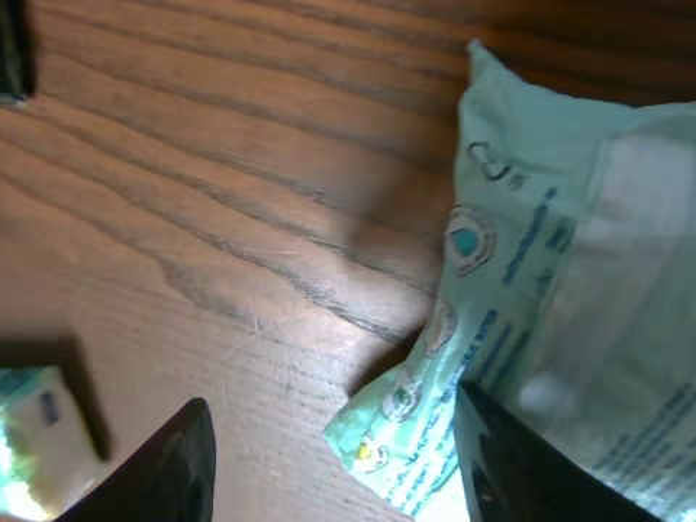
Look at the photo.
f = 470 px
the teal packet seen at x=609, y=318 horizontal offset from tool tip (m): right: 0.050
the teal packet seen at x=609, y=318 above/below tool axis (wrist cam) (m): up: 0.029
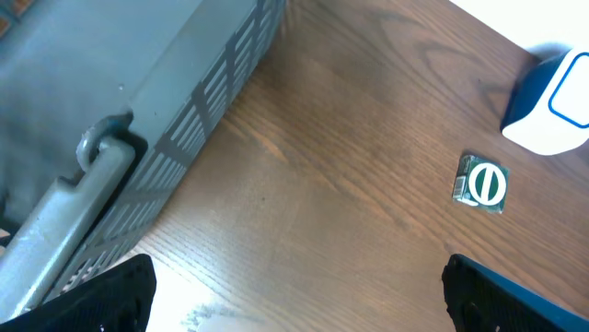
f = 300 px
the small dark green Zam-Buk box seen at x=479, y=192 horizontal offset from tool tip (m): right: 0.248
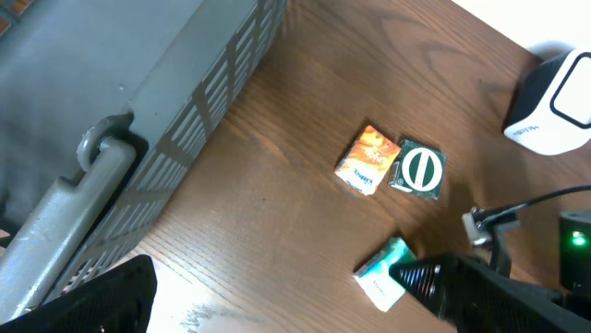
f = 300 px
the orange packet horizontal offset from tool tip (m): right: 0.086
